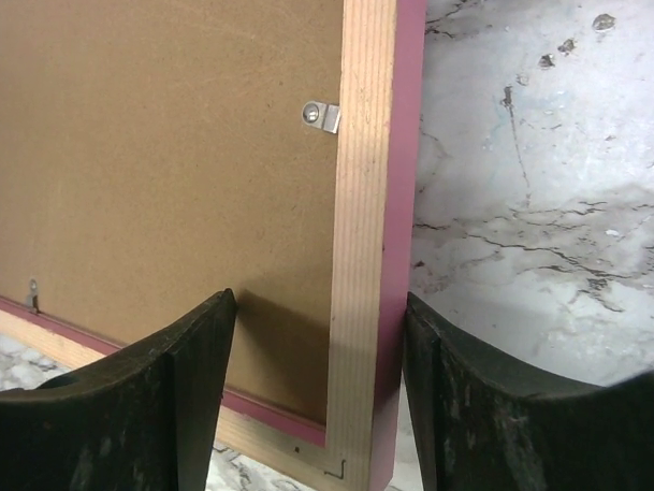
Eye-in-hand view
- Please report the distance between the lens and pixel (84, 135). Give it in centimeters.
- 20.8cm
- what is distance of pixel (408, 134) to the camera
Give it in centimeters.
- 12.3cm
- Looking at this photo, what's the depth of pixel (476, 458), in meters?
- 0.068m
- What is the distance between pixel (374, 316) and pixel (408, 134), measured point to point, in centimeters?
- 5.3cm
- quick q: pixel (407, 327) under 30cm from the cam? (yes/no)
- yes
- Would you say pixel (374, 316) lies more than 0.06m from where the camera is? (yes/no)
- yes
